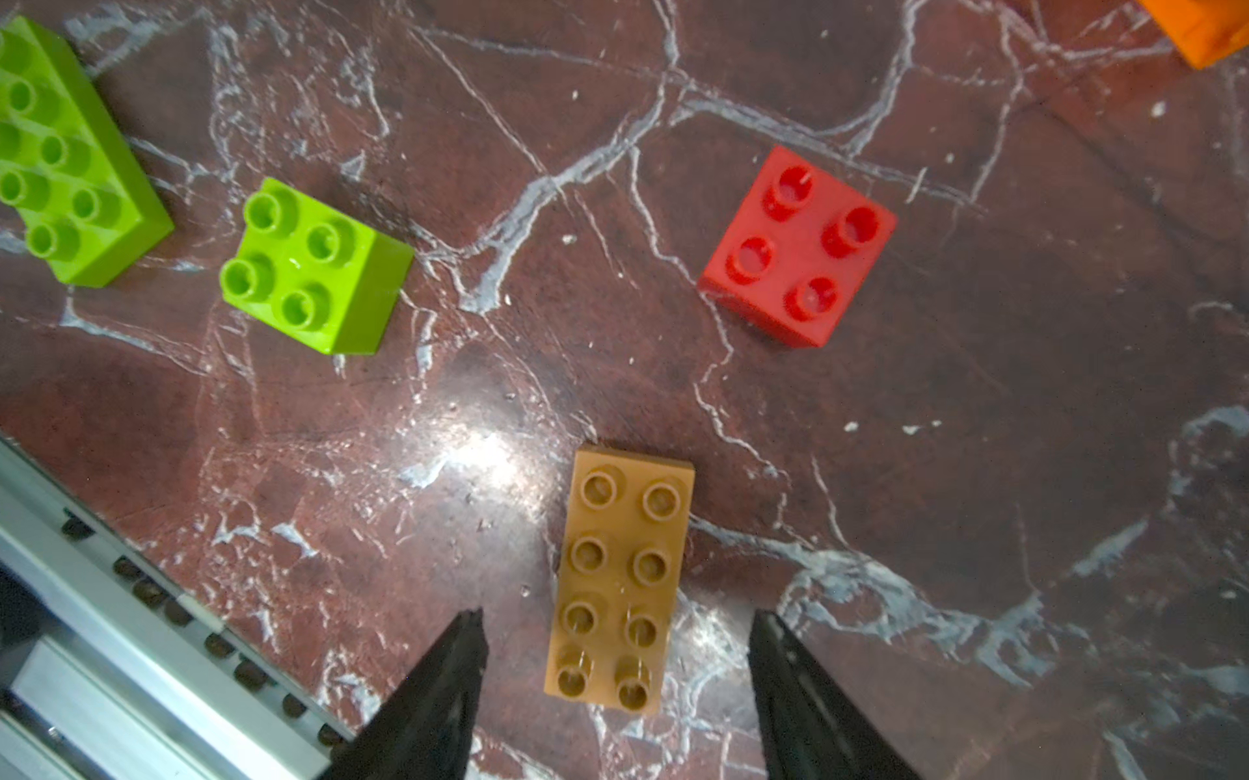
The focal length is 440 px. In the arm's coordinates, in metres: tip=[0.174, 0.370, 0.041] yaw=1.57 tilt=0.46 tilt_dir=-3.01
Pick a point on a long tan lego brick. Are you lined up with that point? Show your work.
Long tan lego brick: pixel (626, 573)
Where the gripper would land: (621, 590)
Gap right in the image: about 0.002 m
Gap up in the image: about 0.004 m
Image right, in the arm's axes = (cos(yaw), sin(yaw)) = (cos(1.57), sin(1.57)) = (0.001, 1.000)
Image up, in the arm's axes = (-sin(yaw), cos(yaw)) = (-1.000, 0.001)
Move = gap right * image right + gap up * image up = 0.002 * (0.001, 1.000) + 0.004 * (-1.000, 0.001) = (-0.004, 0.002) m
Goal = tip + move = (0.174, 0.370) + (-0.004, 0.002) = (0.170, 0.372) m
Distance to move = sqrt((-0.004)^2 + 0.002^2) = 0.004 m
Lined up (within 0.02 m)? 0.004 < 0.02, so yes
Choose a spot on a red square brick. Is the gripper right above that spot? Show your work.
Red square brick: pixel (798, 245)
Where the gripper would land: (621, 590)
Gap right in the image: about 0.040 m
Gap up in the image: about 0.080 m
Image right, in the arm's axes = (cos(yaw), sin(yaw)) = (cos(1.57), sin(1.57)) = (0.001, 1.000)
Image up, in the arm's axes = (-sin(yaw), cos(yaw)) = (-1.000, 0.001)
Move = gap right * image right + gap up * image up = 0.040 * (0.001, 1.000) + 0.080 * (-1.000, 0.001) = (-0.080, 0.040) m
Goal = tip + move = (0.174, 0.370) + (-0.080, 0.040) = (0.094, 0.410) m
Distance to move = sqrt((-0.080)^2 + 0.040^2) = 0.089 m
Lined up (within 0.02 m)? 0.089 >= 0.02, so no
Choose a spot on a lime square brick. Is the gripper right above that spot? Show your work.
Lime square brick: pixel (310, 268)
Where the gripper would land: (621, 590)
Gap right in the image: about -0.076 m
Gap up in the image: about 0.076 m
Image right, in the arm's axes = (cos(yaw), sin(yaw)) = (cos(1.57), sin(1.57)) = (0.001, 1.000)
Image up, in the arm's axes = (-sin(yaw), cos(yaw)) = (-1.000, 0.001)
Move = gap right * image right + gap up * image up = -0.076 * (0.001, 1.000) + 0.076 * (-1.000, 0.001) = (-0.076, -0.076) m
Goal = tip + move = (0.174, 0.370) + (-0.076, -0.076) = (0.098, 0.294) m
Distance to move = sqrt((-0.076)^2 + (-0.076)^2) = 0.107 m
Lined up (within 0.02 m)? 0.107 >= 0.02, so no
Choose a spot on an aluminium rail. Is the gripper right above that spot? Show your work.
Aluminium rail: pixel (134, 609)
Where the gripper would land: (621, 590)
Gap right in the image: about -0.160 m
Gap up in the image: about -0.020 m
Image right, in the arm's axes = (cos(yaw), sin(yaw)) = (cos(1.57), sin(1.57)) = (0.001, 1.000)
Image up, in the arm's axes = (-sin(yaw), cos(yaw)) = (-1.000, 0.001)
Move = gap right * image right + gap up * image up = -0.160 * (0.001, 1.000) + (-0.020) * (-1.000, 0.001) = (0.020, -0.160) m
Goal = tip + move = (0.174, 0.370) + (0.020, -0.160) = (0.194, 0.210) m
Distance to move = sqrt(0.020^2 + (-0.160)^2) = 0.161 m
Lined up (within 0.02 m)? 0.161 >= 0.02, so no
